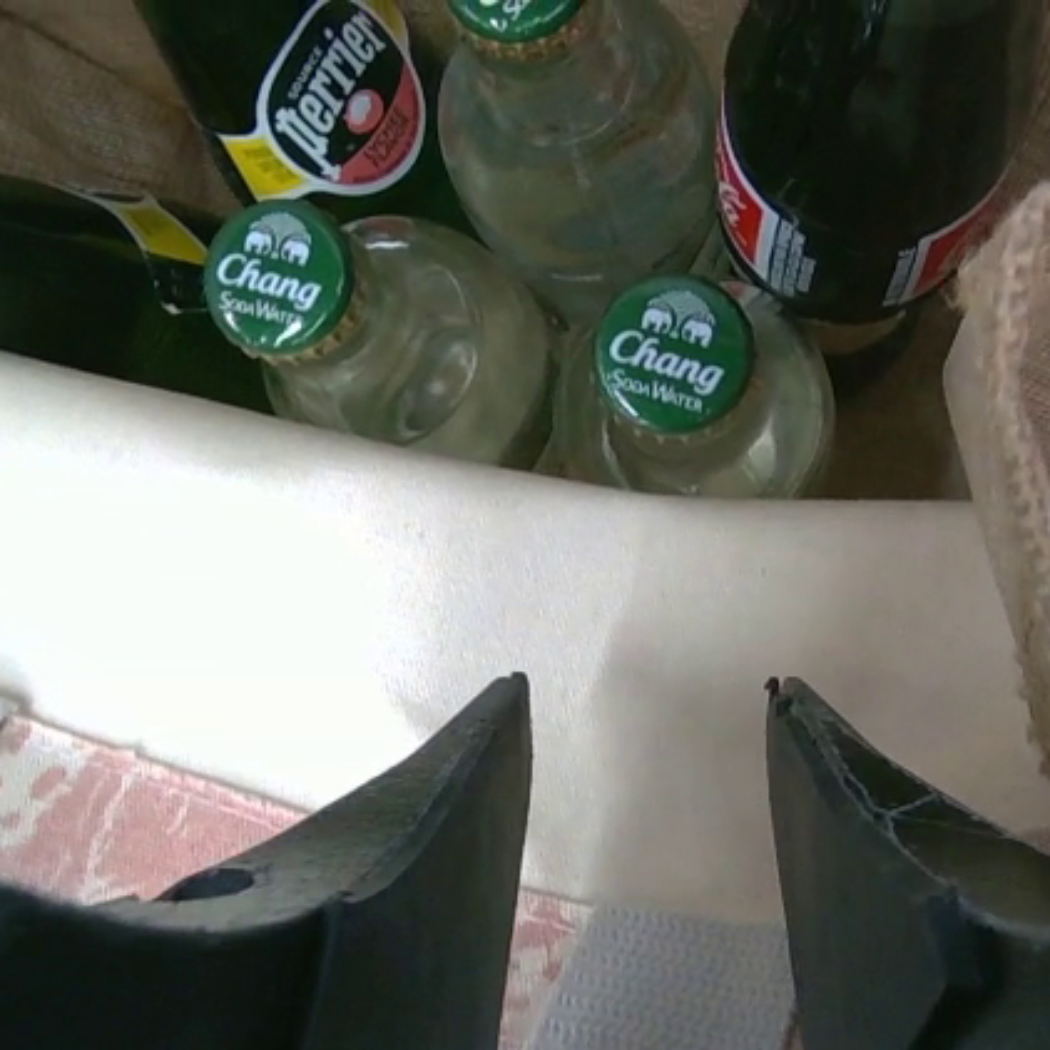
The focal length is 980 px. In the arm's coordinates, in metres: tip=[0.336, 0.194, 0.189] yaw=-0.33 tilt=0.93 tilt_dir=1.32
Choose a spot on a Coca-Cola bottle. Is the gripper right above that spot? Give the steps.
Coca-Cola bottle: pixel (859, 150)
Going straight down, the gripper lands at: (661, 700)
Offset right in the image ≈ 0.034 m
Offset up in the image ≈ 0.090 m
Image right, in the arm's axes = (cos(yaw), sin(yaw)) = (cos(-0.33), sin(-0.33)) = (0.946, -0.324)
Image up, in the arm's axes = (-sin(yaw), cos(yaw)) = (0.324, 0.946)
Move = offset right × image right + offset up × image up = 0.034 × (0.946, -0.324) + 0.090 × (0.324, 0.946) = (0.061, 0.074) m
Target = tip + move = (0.336, 0.194) + (0.061, 0.074) = (0.397, 0.268) m
Distance to move = √(0.061² + 0.074²) = 0.096 m
Lined up (within 0.02 m)? 0.096 ≥ 0.02, so no
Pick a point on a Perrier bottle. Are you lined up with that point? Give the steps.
Perrier bottle: pixel (324, 88)
Going straight down, the gripper lands at: (661, 700)
Offset right in the image ≈ -0.074 m
Offset up in the image ≈ 0.127 m
Image right, in the arm's axes = (cos(yaw), sin(yaw)) = (cos(-0.33), sin(-0.33)) = (0.946, -0.324)
Image up, in the arm's axes = (-sin(yaw), cos(yaw)) = (0.324, 0.946)
Move = offset right × image right + offset up × image up = -0.074 × (0.946, -0.324) + 0.127 × (0.324, 0.946) = (-0.029, 0.144) m
Target = tip + move = (0.336, 0.194) + (-0.029, 0.144) = (0.307, 0.338) m
Distance to move = √((-0.029)² + 0.144²) = 0.147 m
Lined up (within 0.02 m)? 0.147 ≥ 0.02, so no
